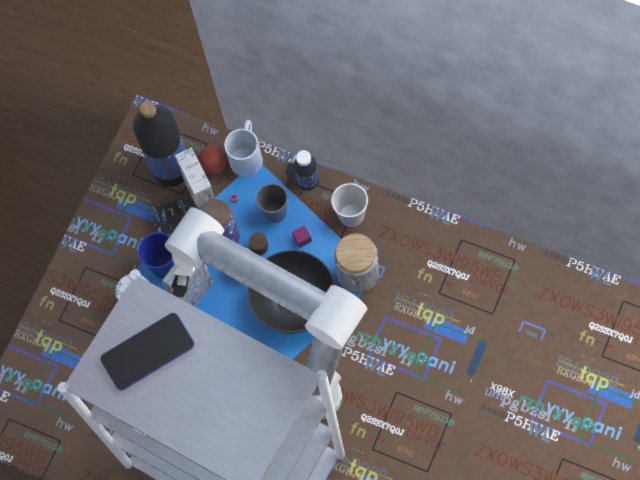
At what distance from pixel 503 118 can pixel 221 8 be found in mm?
696

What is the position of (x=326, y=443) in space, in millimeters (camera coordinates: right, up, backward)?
(12, -387, -2946)

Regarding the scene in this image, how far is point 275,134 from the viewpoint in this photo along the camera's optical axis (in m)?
4.16

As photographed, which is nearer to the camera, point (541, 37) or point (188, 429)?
point (188, 429)

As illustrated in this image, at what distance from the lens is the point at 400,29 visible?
328.9 centimetres

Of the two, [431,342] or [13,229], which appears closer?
[431,342]

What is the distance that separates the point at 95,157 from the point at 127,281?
46.63 inches

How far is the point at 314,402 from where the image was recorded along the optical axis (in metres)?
2.77

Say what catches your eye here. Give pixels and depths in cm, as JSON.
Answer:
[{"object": "cup", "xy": [156, 254], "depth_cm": 331.1}, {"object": "mug", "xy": [243, 151], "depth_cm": 339.4}]

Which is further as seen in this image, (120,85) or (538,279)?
(120,85)

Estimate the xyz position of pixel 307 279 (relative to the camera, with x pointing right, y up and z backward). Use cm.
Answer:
(-2.6, -8.3, -327.4)

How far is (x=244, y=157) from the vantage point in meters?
3.39

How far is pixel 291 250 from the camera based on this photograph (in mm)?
3233

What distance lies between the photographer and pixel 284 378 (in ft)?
8.48

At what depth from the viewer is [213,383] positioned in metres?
2.59

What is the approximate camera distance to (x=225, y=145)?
3304 mm

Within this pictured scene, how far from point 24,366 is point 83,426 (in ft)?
0.61

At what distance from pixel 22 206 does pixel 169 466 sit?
1.53m
